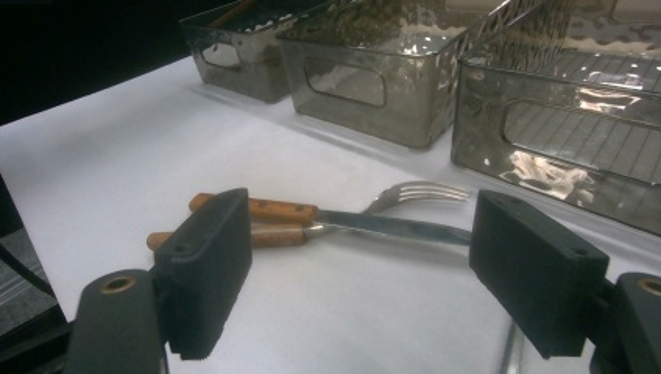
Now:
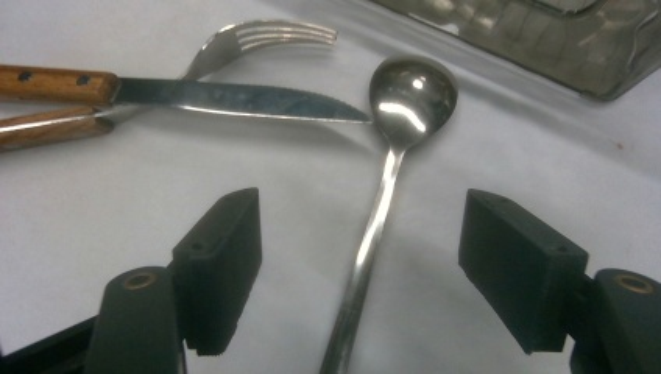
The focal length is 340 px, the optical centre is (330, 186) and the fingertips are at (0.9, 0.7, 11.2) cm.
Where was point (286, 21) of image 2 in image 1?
[434, 183]
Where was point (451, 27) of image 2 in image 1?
[555, 193]
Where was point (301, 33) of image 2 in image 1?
[444, 192]
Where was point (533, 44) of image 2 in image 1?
[634, 209]
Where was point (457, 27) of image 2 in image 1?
[561, 194]
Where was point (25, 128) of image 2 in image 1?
[260, 233]
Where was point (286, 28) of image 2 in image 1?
[435, 187]
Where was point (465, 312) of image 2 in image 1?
out of view
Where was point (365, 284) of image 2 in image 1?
out of view
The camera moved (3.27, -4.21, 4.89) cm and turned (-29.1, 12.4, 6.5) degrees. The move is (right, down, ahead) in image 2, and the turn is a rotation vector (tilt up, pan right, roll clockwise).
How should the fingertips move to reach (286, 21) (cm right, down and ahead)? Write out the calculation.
Match in image 1: (434, 183)
Lens distortion: small
With the camera's turn undone = (434, 183) rotated by (29.1, -12.4, -6.5) degrees = (354, -13)
Parallax in x = 354 − 286 = 68 px
Pixels from centre = 354 − 330 = 24 px
Depth = (focal length × move right − pixels from centre × move ahead) / parallax = (340 × 3.27 − 24 × 4.89) / 68 = (1111.8 − 117.36) / 68 = 994.44 / 68 = 14.6 cm
Right of the camera = (x − centre x) × depth / focal length = (286 − 330) × 14.6 / 340 = -1.9 cm
Down from the camera = (y − centre y) × depth / focal length = (21 − 186) × 14.6 / 340 = -7.1 cm
Offset = (right, down, depth) − fingertips = (-1.9, -7.1, 14.6) − (0.9, 0.7, 11.2) = (-2.8, -7.8, 3.4) cm
Would the fingertips close on that exact spot? no
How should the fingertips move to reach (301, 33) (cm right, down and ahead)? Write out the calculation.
Match in image 1: (444, 192)
Lens distortion: small
With the camera's turn undone = (444, 192) rotated by (29.1, -12.4, -6.5) degrees = (364, -2)
Parallax in x = 364 − 301 = 63 px
Pixels from centre = 364 − 330 = 34 px
Depth = (focal length × move right − pixels from centre × move ahead) / parallax = (340 × 3.27 − 34 × 4.89) / 63 = (1111.8 − 166.26) / 63 = 945.54 / 63 = 15.0 cm
Right of the camera = (x − centre x) × depth / focal length = (301 − 330) × 15.0 / 340 = -1.3 cm
Down from the camera = (y − centre y) × depth / focal length = (33 − 186) × 15.0 / 340 = -6.8 cm
Offset = (right, down, depth) − fingertips = (-1.3, -6.8, 15.0) − (0.9, 0.7, 11.2) = (-2.2, -7.5, 3.8) cm
Would the fingertips close on that exact spot? no
